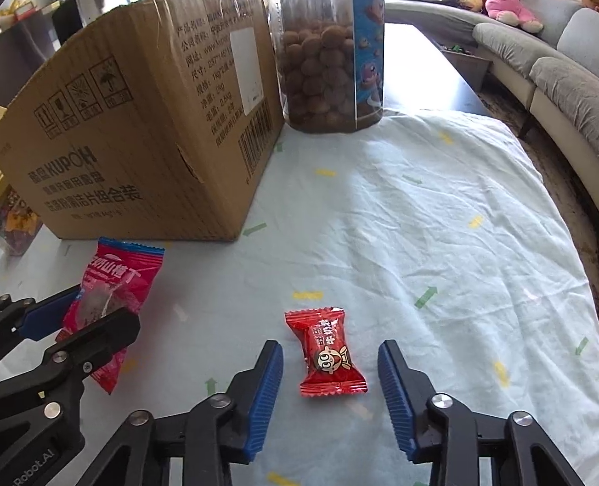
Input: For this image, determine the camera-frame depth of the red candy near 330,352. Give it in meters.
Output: 0.112 meters.
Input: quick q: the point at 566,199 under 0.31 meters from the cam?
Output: Nope.
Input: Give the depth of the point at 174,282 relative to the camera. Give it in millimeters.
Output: 166 millimeters.
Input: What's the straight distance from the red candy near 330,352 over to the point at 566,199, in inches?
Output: 41.0 inches.
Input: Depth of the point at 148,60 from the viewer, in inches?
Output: 3.2 inches.
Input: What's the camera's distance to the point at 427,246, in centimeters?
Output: 15.2 centimeters.
